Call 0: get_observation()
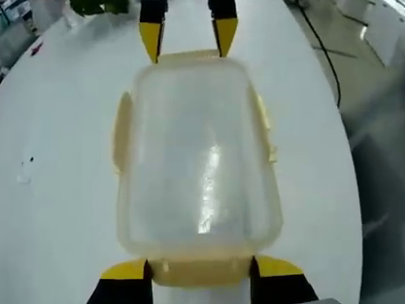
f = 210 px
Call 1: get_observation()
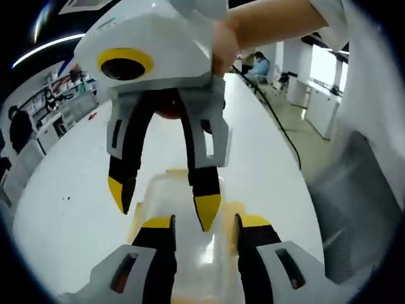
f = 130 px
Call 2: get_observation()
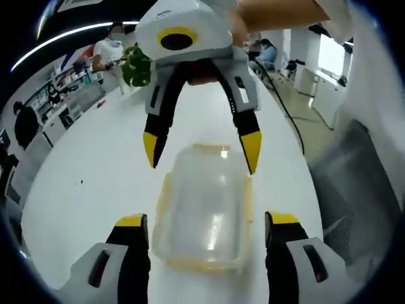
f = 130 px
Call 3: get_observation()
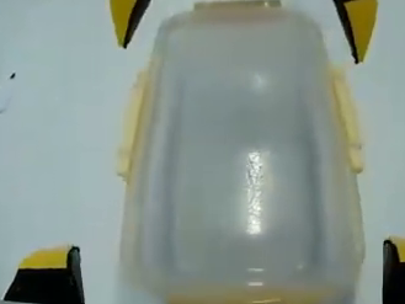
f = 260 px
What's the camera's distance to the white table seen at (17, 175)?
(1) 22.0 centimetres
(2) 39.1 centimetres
1
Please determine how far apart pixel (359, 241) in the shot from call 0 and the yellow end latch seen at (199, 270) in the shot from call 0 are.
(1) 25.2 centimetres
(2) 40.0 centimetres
1
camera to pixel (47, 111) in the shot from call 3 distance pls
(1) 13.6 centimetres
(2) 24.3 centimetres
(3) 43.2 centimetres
2
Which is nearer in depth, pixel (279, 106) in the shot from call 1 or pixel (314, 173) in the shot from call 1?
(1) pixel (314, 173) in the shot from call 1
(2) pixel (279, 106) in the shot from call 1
1
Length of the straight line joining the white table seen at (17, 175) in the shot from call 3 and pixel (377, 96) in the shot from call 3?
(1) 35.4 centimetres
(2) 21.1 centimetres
1
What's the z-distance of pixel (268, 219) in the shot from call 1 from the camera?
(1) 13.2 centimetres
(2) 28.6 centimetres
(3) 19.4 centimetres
3
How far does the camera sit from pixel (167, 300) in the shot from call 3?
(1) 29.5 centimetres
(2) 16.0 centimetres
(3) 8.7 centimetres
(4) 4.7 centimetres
2
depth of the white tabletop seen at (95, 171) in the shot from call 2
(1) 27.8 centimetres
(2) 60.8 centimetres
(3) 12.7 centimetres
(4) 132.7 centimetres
1
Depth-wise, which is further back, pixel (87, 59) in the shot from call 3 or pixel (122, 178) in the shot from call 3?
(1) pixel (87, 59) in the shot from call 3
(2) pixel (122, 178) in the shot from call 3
1
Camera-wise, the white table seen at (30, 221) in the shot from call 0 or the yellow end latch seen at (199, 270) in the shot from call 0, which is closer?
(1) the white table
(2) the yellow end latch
2
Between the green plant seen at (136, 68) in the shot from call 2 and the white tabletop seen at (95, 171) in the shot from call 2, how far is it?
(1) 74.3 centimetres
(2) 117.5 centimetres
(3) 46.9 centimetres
3
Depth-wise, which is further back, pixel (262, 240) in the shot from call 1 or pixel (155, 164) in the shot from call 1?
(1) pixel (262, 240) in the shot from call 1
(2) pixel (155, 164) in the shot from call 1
2
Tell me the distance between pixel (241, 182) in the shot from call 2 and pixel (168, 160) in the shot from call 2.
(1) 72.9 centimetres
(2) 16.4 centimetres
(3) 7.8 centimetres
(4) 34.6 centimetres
2
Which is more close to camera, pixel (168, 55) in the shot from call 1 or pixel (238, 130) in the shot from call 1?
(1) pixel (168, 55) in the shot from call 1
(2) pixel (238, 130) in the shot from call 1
1
